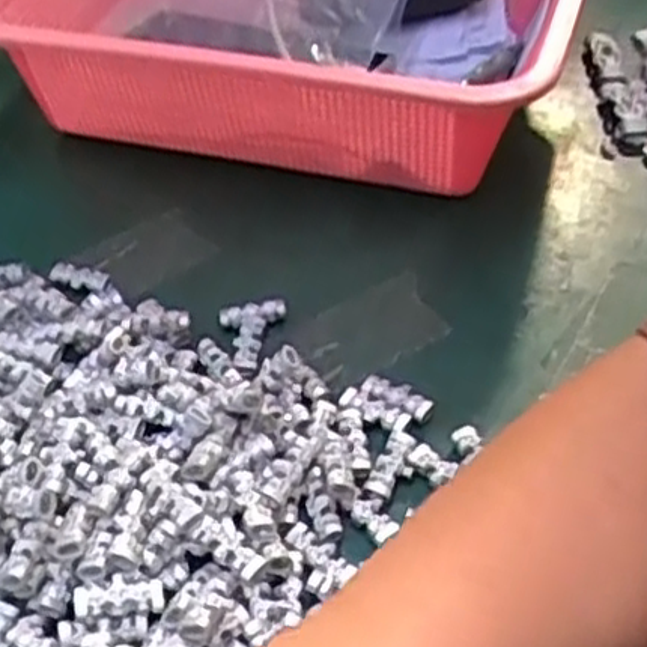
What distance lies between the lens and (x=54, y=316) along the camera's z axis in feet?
1.37

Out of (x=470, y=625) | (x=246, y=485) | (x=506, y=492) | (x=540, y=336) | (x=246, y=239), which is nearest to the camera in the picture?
(x=470, y=625)

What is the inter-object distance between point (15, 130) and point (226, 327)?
0.21 metres

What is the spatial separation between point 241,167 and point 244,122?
0.04m

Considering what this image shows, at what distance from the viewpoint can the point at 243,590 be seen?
1.082 feet

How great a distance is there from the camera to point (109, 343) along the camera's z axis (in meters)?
0.40

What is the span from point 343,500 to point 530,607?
0.11m

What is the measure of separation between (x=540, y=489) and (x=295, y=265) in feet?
0.67

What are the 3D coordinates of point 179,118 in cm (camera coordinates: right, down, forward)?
(-7.4, -10.5, 49.6)

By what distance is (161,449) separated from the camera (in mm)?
366

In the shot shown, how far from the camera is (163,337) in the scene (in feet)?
1.38

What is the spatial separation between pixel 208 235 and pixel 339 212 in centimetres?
6.7

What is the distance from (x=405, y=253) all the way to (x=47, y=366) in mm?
176

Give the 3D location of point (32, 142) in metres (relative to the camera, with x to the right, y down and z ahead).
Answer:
(-0.168, -0.104, 0.552)

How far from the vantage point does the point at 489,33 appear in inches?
21.17

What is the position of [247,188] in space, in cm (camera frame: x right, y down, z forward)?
(-4.0, -7.0, 50.9)

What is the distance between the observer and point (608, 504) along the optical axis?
0.932ft

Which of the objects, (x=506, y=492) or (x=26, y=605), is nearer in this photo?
(x=506, y=492)

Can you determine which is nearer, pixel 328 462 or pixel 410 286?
pixel 328 462

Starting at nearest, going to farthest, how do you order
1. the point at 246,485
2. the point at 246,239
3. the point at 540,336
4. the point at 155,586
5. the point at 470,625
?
the point at 470,625 < the point at 155,586 < the point at 246,485 < the point at 540,336 < the point at 246,239

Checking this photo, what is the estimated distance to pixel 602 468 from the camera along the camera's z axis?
0.29 meters

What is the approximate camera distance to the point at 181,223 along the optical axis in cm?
48.7

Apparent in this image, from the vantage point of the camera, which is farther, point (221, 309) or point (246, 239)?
point (246, 239)
